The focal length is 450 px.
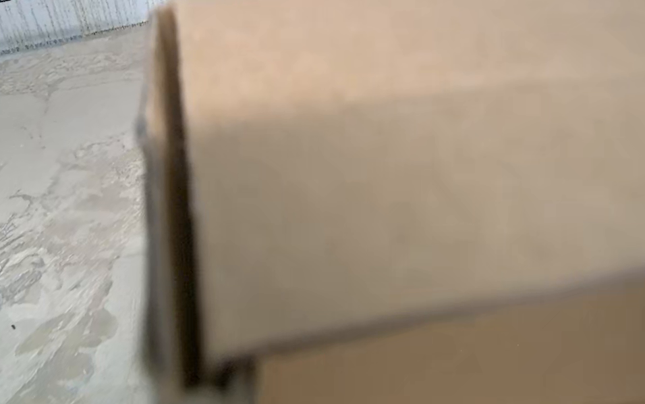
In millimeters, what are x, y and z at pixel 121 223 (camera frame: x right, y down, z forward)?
(-120, 13, 255)

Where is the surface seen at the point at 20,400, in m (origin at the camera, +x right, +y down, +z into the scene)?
(-0.130, 0.081, 0.182)

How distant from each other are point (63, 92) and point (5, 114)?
5.4 cm

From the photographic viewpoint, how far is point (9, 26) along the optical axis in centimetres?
45.1

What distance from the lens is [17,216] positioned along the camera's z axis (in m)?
0.260

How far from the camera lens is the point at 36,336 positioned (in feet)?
0.668

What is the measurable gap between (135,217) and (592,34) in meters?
0.246

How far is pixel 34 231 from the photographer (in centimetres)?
25.1

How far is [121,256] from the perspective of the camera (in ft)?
0.782

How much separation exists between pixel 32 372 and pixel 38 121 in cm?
22.9

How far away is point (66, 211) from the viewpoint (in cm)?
26.3

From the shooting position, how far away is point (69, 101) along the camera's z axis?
1.185ft

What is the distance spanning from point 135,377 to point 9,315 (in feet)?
0.269

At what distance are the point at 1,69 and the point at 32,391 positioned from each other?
14.96 inches

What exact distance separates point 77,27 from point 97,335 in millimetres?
416

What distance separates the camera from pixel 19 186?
28.1 cm

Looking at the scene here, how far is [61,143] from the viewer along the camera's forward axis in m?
0.315

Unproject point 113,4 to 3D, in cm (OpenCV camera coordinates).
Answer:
(-24.4, -21.7, 47.2)
